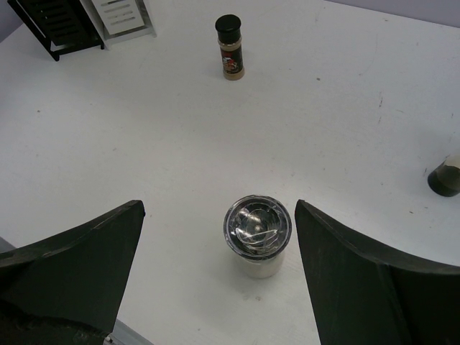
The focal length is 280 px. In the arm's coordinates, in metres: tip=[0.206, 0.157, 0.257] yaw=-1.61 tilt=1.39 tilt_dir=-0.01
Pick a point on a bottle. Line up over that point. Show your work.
Bottle: pixel (228, 23)
Spot straight below the gripper: (238, 257)
Error right in the picture ~ -0.014 m
Error up in the picture ~ 0.359 m
Picture right, in the arm's axes = (cos(yaw), sin(yaw)) = (cos(-1.61), sin(-1.61)) = (-0.039, -0.999)
Picture up, in the arm's axes = (-sin(yaw), cos(yaw)) = (0.999, -0.039)
Move = error right * picture right + error up * picture up = -0.014 * (-0.039, -0.999) + 0.359 * (0.999, -0.039) = (0.359, 0.000) m
Target = tip + move = (0.206, 0.157) + (0.359, 0.000) = (0.565, 0.157) m
Distance to move = sqrt(0.359**2 + 0.000**2) = 0.359 m
Lined up before the move (within 0.02 m)? 0.359 >= 0.02, so no
